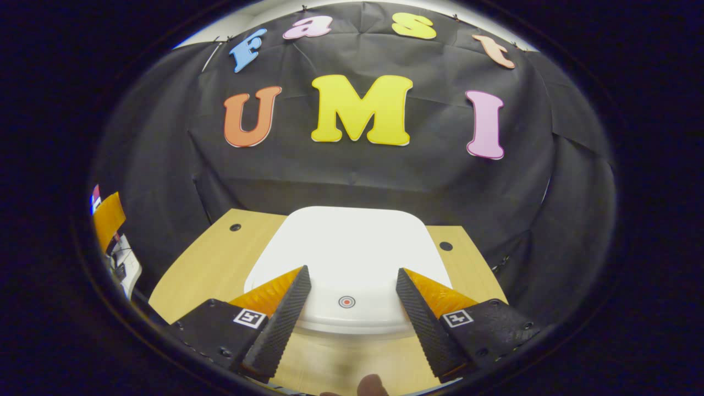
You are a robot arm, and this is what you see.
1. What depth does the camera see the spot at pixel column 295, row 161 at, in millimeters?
625 millimeters, roughly.
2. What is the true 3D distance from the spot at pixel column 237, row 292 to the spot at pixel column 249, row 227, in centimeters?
It comes to 35.0 centimeters.
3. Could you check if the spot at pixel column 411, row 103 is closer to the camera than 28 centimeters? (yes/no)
no
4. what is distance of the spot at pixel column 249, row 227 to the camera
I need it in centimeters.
That's 63.0 centimeters.
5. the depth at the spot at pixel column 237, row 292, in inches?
The depth is 13.5 inches.
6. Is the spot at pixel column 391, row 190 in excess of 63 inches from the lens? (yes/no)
no
